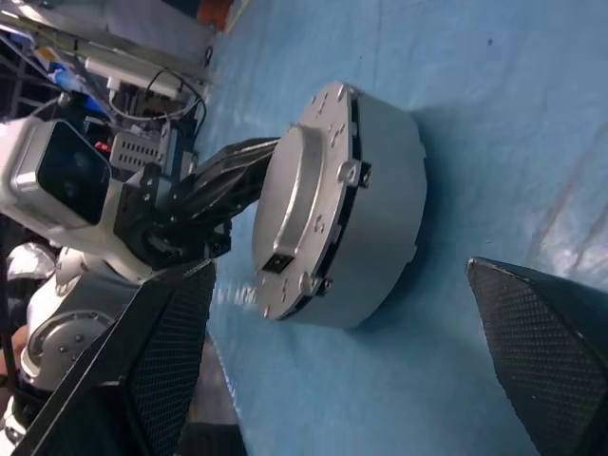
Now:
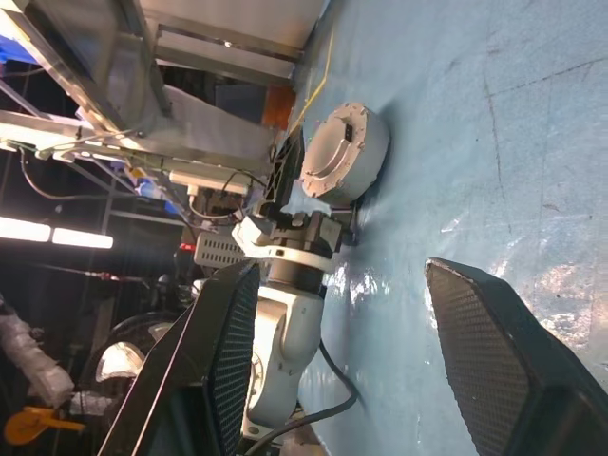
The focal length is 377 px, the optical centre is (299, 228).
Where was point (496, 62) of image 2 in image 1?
out of view
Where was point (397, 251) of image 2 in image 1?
hidden
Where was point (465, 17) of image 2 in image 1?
out of view
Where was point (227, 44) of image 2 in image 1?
out of view
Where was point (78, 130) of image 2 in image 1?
out of view
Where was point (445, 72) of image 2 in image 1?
out of view
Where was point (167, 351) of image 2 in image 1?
on the gripper
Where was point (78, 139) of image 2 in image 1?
out of view
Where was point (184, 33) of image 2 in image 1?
out of view
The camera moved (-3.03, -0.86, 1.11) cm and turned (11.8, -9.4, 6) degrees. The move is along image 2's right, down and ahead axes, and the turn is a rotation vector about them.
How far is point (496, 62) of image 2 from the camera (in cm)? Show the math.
In image 1: out of view, so can't triangulate
Estimated depth ≈ 22.0 cm
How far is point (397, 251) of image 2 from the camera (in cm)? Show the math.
In image 1: hidden, so can't triangulate
Estimated depth ≈ 29.6 cm
